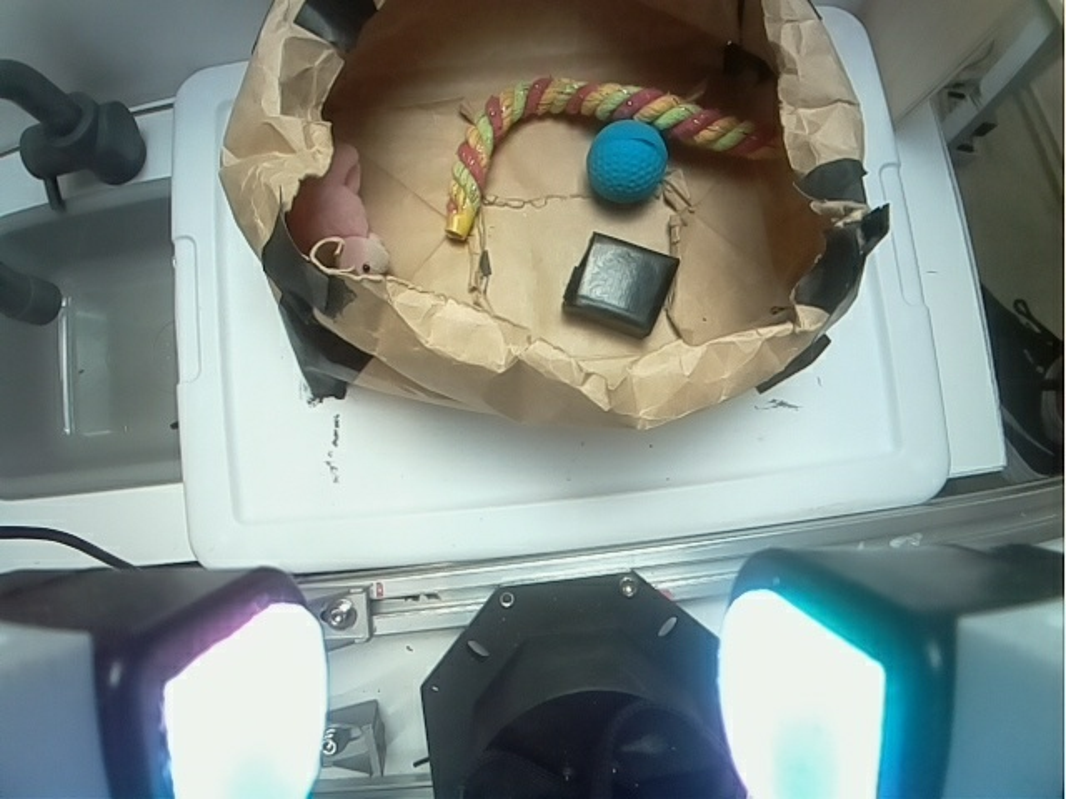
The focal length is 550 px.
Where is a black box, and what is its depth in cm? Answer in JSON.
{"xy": [623, 285], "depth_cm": 27.6}
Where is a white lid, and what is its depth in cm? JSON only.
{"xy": [552, 465], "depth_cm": 28.9}
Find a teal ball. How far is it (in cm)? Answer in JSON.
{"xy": [627, 162], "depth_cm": 26.9}
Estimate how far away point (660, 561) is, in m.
0.283
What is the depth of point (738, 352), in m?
0.188
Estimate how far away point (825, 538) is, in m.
0.282
